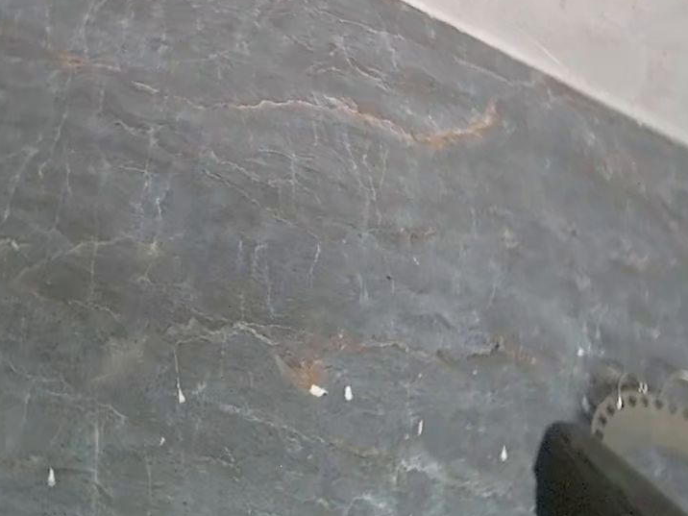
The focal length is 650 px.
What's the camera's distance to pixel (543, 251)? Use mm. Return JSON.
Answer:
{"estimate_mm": 387}
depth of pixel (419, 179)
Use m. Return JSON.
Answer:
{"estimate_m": 0.371}
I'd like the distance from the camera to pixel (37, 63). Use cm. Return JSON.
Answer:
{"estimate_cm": 29.0}
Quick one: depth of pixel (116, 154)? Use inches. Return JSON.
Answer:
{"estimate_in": 11.5}
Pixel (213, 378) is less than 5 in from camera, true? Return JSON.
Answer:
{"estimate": false}
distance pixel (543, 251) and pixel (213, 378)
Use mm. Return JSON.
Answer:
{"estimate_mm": 204}
